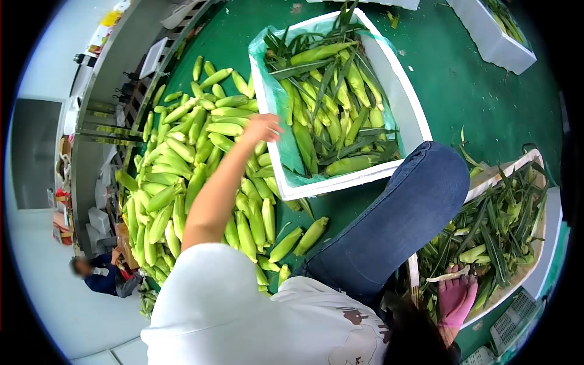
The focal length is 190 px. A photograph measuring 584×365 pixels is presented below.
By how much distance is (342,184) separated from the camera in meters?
0.464

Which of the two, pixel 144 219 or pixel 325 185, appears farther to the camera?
pixel 144 219

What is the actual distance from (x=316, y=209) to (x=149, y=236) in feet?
2.503

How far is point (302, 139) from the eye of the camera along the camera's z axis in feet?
2.220

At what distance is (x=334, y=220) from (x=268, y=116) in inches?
21.39

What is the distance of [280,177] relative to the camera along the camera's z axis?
524 millimetres

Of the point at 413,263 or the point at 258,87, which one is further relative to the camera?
the point at 258,87

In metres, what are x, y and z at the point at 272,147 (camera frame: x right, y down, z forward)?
(-0.047, -0.090, 0.529)

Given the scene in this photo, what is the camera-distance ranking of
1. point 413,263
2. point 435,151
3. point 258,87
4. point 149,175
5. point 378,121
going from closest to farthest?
point 435,151
point 413,263
point 258,87
point 378,121
point 149,175

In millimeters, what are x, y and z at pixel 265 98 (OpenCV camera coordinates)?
(-76, -253, 544)

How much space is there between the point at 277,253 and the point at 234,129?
1.942ft

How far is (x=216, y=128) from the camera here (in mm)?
808

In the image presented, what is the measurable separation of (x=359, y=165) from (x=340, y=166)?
67mm

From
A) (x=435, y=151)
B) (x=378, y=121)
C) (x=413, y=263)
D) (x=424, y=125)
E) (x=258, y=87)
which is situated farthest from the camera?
(x=378, y=121)

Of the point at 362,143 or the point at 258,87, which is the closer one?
the point at 258,87

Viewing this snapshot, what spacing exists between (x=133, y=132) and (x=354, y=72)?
73.59 inches

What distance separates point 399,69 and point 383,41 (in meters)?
0.111

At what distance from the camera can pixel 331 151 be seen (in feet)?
2.268

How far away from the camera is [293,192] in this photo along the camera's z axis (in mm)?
512

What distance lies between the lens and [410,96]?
0.388m

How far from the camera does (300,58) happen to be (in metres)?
0.625

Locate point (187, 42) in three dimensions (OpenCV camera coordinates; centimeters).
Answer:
(-94.7, -127.9, 119.9)

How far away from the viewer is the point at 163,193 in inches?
24.15
